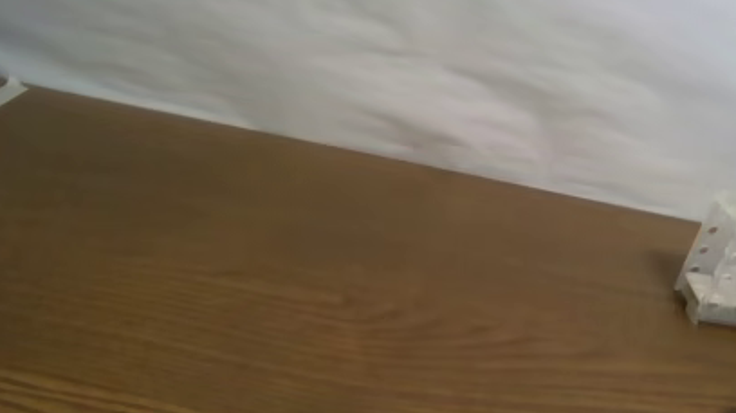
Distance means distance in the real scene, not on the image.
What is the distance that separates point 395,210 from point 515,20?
0.704ft

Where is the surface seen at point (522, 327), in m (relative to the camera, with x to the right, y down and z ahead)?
(0.111, 0.086, 0.405)

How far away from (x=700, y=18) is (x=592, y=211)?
205 millimetres

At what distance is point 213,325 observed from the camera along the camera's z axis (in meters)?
0.38

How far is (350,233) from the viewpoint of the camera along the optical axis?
1.626 ft

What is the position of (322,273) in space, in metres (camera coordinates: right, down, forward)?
(-0.033, 0.050, 0.441)

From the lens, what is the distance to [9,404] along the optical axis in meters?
0.31

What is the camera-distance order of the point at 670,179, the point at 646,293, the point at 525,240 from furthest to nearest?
the point at 670,179
the point at 525,240
the point at 646,293

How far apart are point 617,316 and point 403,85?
317 millimetres

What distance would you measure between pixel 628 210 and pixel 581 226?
8.2cm

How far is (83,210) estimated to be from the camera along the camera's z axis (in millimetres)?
483

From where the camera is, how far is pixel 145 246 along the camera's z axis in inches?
17.61

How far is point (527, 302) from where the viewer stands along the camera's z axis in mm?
434

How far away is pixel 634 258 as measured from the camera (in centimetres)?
50.9

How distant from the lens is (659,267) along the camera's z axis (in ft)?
1.64

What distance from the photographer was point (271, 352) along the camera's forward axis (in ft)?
1.18

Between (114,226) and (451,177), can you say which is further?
(451,177)

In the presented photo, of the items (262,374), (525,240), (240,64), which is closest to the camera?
(262,374)

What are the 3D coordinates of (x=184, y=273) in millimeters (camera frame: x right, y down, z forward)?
(-127, 47, 422)

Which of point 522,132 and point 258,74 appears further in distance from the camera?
point 258,74

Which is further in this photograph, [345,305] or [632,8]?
[632,8]

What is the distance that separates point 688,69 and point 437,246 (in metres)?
0.30

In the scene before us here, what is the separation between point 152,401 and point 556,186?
456 millimetres
